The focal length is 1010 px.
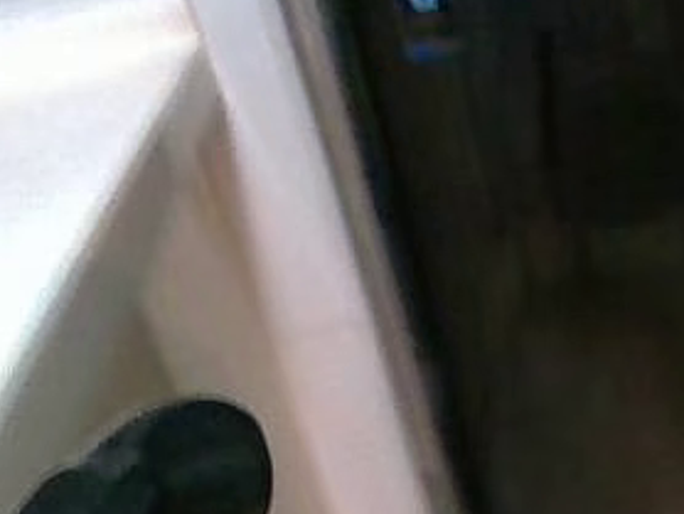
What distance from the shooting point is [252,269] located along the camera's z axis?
0.698m

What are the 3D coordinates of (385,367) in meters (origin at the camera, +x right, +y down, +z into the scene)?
(0.034, 0.086, 0.774)

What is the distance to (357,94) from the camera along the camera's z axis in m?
0.824

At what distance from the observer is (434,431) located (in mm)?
982

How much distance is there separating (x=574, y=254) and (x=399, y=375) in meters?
0.207

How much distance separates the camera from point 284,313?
71.7cm

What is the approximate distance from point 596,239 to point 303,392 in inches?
12.63

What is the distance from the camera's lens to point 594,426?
0.992 meters

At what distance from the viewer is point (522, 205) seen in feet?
2.860

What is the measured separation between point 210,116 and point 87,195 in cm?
21.4

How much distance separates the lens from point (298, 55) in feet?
2.149

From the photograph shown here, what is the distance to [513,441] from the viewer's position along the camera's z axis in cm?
99.0

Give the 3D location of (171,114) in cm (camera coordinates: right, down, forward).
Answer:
(-8.2, -6.9, 52.0)

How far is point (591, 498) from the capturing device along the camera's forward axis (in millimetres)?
1037

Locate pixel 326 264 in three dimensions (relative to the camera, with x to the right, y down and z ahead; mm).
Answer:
(-9, 6, 710)

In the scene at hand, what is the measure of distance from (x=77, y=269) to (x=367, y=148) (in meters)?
0.505

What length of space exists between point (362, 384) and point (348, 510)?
0.105m

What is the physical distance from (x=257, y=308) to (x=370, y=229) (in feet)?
0.341
